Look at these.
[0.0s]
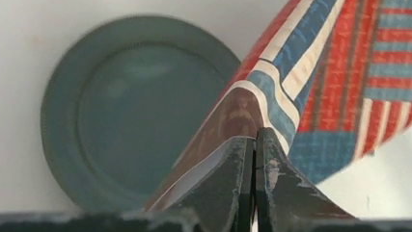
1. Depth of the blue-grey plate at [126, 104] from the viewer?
Roughly 0.423 m
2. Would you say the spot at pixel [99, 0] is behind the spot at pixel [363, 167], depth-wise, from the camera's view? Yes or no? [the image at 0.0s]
No
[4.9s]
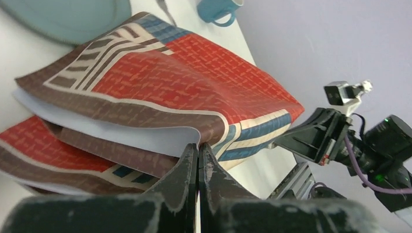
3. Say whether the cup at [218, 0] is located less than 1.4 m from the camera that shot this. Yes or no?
Yes
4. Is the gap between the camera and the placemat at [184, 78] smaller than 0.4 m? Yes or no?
Yes
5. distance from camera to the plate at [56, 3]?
Roughly 0.357 m
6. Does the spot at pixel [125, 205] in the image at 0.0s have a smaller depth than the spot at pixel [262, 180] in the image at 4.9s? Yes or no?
Yes
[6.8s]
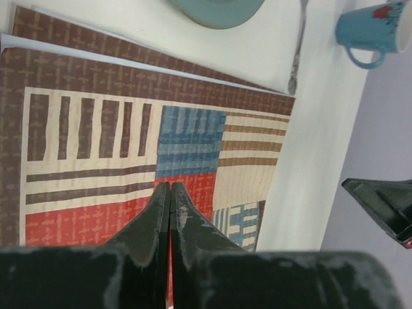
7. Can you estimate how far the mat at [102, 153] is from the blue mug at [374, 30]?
Roughly 0.492 m
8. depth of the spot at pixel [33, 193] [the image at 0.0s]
Roughly 0.384 m
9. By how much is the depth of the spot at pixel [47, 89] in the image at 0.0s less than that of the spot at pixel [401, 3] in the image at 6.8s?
0.138 m
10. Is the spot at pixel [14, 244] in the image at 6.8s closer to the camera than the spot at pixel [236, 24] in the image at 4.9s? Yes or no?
Yes
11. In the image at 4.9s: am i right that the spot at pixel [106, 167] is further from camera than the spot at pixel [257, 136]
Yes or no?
Yes
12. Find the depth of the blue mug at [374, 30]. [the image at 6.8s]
Roughly 0.538 m
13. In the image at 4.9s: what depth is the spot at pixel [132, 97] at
Roughly 0.217 m
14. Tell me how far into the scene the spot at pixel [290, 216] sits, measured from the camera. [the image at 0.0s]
Roughly 0.074 m
